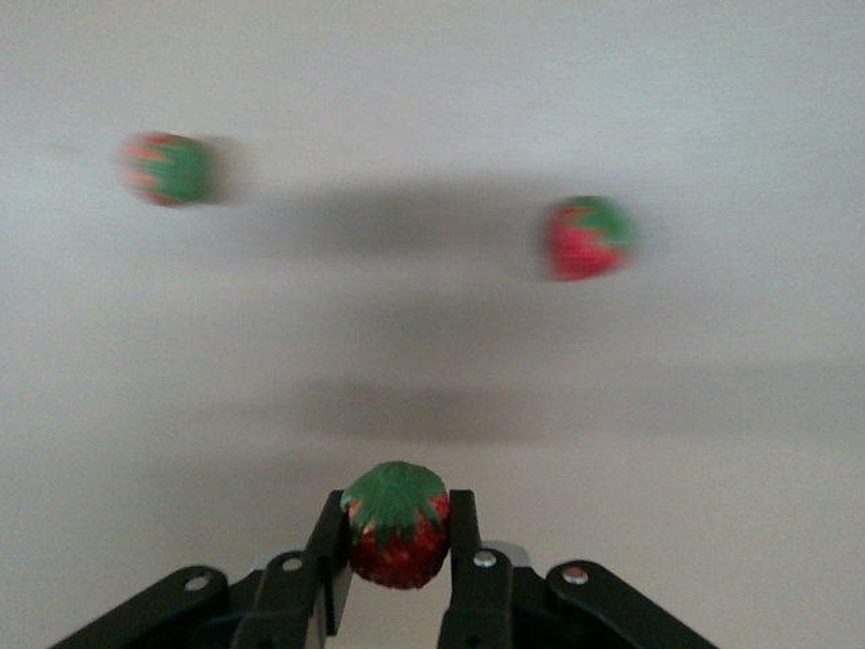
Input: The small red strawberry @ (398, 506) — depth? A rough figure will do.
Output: 14 cm
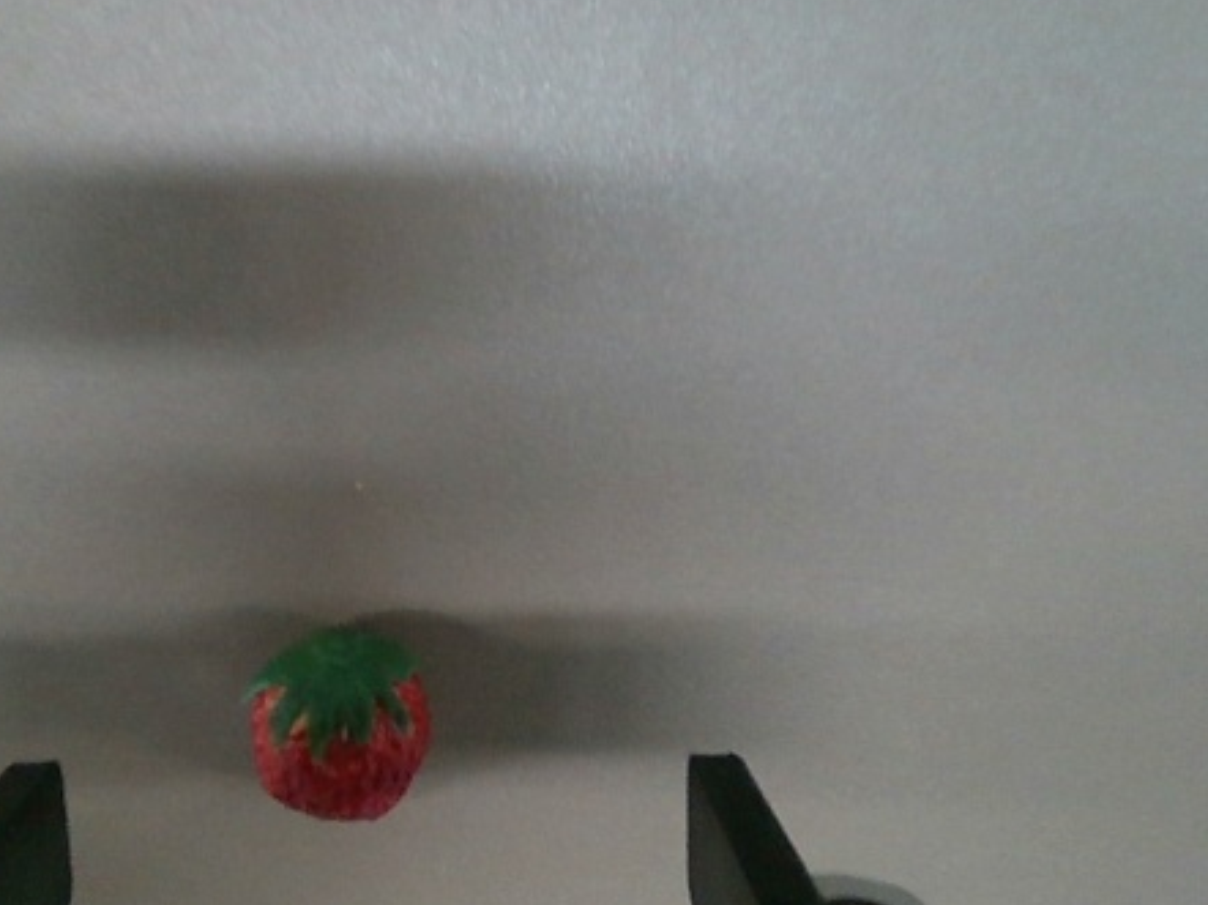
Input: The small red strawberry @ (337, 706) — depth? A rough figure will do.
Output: 18 cm
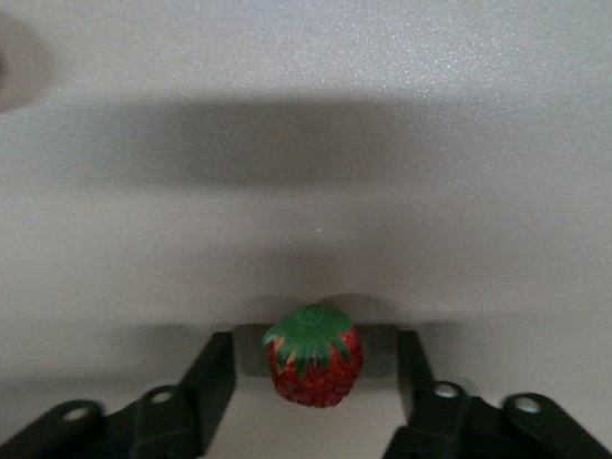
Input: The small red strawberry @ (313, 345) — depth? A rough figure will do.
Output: 14 cm
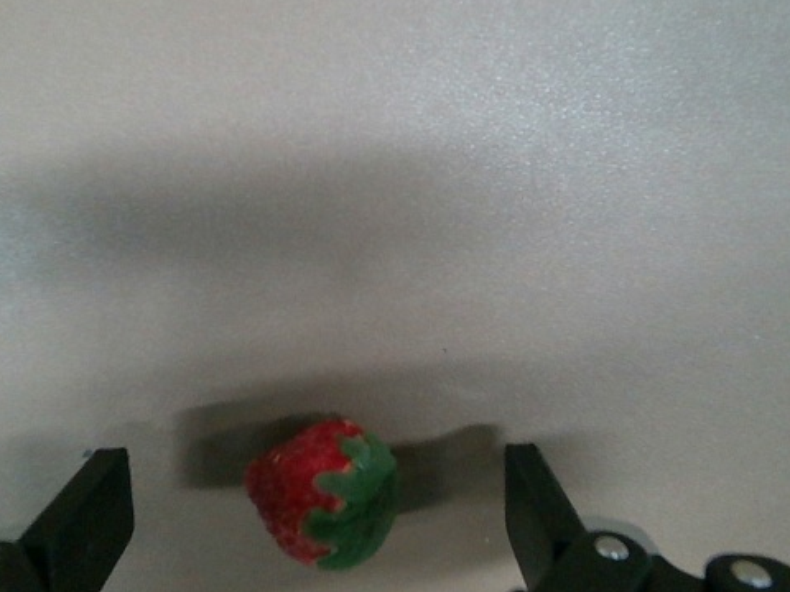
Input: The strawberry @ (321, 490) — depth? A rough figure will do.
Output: 14 cm
